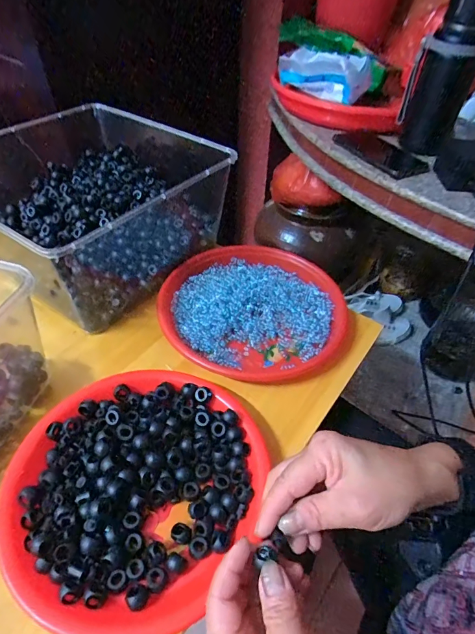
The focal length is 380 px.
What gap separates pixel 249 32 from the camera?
866 mm

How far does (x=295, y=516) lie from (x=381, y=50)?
4.296 ft

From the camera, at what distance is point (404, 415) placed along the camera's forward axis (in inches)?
29.90

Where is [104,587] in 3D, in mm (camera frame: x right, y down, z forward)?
(-103, 211, 281)

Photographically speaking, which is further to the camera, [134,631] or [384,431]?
[384,431]

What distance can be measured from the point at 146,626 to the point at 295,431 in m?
0.215

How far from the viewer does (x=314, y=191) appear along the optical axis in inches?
37.51

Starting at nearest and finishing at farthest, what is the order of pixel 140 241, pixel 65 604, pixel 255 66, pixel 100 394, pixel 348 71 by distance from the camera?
1. pixel 65 604
2. pixel 100 394
3. pixel 140 241
4. pixel 348 71
5. pixel 255 66

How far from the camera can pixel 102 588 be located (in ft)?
0.922

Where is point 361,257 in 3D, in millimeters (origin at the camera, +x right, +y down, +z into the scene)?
(372, -174, 1146)

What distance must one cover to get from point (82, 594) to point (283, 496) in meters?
0.176

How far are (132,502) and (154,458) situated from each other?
0.131ft

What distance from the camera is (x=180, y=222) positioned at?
0.562 m

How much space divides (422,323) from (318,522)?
3.538 feet

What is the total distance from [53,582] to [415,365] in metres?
0.969

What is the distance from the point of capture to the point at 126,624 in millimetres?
260

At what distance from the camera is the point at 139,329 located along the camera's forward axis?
0.494m

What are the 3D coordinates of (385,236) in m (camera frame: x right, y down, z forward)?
(0.412, -0.218, 1.063)

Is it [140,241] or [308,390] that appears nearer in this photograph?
[308,390]

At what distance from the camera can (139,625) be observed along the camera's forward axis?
259 millimetres

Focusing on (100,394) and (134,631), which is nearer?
(134,631)

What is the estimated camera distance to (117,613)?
26.8cm

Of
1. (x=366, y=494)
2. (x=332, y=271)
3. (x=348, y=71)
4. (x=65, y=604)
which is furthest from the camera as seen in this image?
(x=332, y=271)
